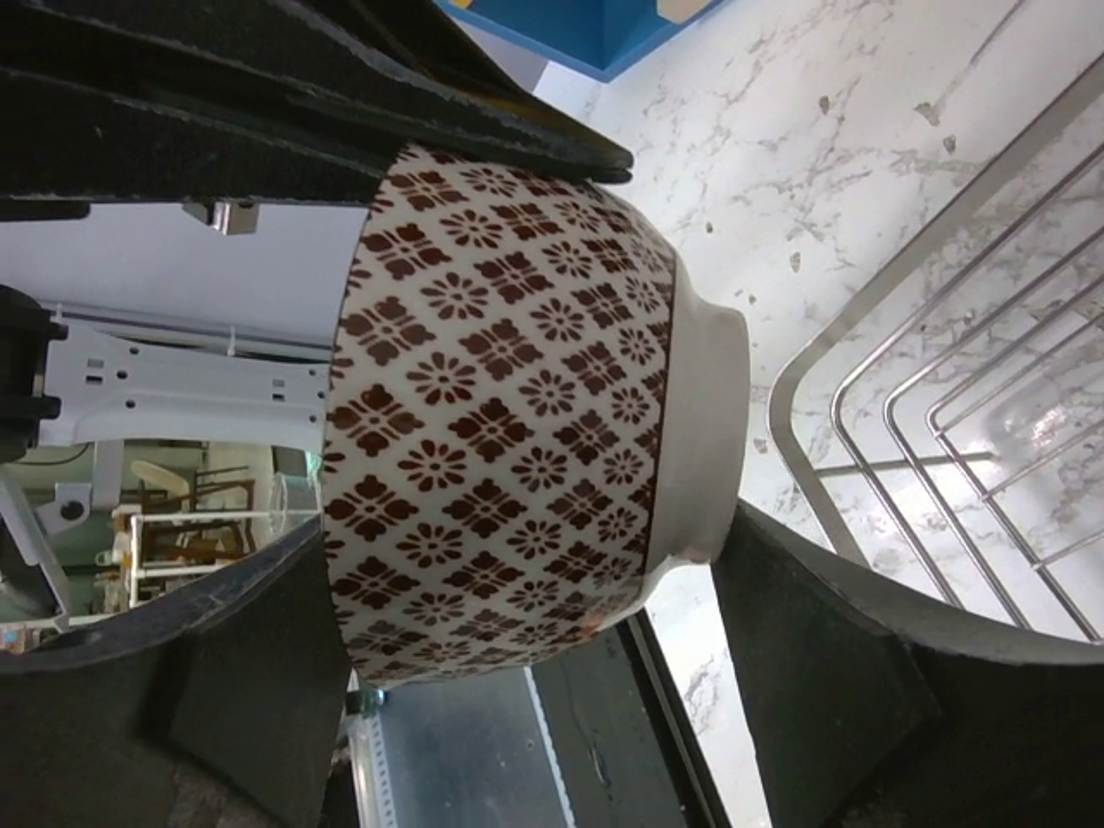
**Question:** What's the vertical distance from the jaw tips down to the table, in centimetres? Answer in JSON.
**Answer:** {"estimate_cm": 23.7}

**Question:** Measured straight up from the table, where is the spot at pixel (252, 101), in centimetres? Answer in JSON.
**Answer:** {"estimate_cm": 30.4}

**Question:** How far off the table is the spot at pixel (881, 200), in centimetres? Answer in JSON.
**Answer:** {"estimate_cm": 0.0}

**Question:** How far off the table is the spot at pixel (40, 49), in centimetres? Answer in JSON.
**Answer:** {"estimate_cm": 33.0}

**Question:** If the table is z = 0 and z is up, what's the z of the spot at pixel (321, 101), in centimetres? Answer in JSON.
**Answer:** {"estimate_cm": 29.5}

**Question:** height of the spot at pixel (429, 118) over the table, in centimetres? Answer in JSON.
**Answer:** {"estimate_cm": 28.0}

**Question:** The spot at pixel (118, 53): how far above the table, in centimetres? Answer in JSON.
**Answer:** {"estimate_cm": 32.1}

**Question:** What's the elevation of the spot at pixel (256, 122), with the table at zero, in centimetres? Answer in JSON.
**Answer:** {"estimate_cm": 30.3}

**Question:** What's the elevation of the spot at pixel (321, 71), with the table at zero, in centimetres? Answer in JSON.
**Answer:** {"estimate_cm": 29.6}

